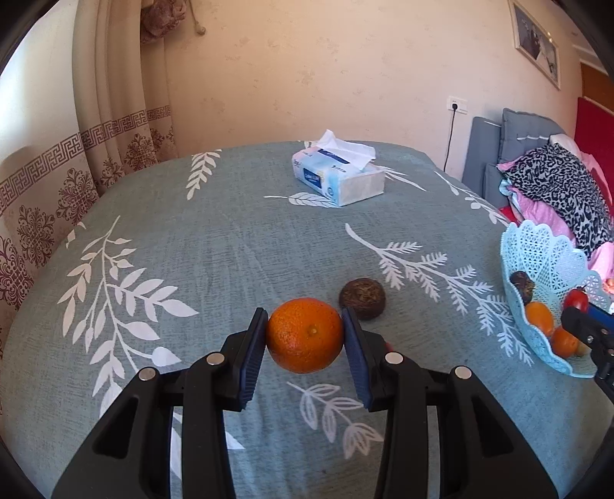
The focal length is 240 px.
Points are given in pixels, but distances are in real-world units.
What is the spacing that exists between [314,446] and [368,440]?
0.116 feet

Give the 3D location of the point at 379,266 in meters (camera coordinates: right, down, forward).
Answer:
(0.078, 0.014, 0.237)

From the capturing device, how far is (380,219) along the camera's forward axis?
0.980 feet

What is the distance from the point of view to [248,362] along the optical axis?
8.1 cm

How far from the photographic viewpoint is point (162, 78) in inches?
25.93

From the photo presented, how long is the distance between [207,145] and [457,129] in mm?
1444

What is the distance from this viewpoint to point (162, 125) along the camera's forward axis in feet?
2.56

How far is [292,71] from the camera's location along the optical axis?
0.82 metres

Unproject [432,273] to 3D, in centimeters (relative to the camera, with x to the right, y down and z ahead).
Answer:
(13.8, 2.2, 22.7)

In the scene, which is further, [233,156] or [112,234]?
[233,156]

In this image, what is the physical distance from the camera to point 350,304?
7.32 inches

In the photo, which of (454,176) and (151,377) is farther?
(454,176)

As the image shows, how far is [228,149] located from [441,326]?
1.597ft

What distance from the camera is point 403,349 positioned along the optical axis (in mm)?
167

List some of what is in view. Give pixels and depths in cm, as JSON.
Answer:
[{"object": "dark brown fruit", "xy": [362, 298], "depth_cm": 18.4}, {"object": "orange", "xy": [304, 335], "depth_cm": 10.3}]

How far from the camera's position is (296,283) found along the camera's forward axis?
223 millimetres

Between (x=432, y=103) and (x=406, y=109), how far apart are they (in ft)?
0.65

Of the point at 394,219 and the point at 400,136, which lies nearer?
the point at 394,219
